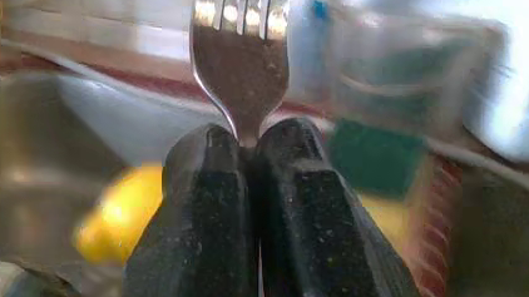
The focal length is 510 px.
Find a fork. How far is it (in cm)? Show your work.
Location: (240, 23)
Edge pixels: (194, 0), (287, 4)
Apparent span = √((287 − 194)² + (4 − 0)²) = 93 px
Physical span ≈ 2.3 cm
Depth = focal length × physical span ÷ apparent span = 510 × 2.3 ÷ 93 = 12.6 cm
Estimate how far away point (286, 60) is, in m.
0.118
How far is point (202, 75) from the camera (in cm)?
11.6
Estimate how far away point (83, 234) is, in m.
0.428
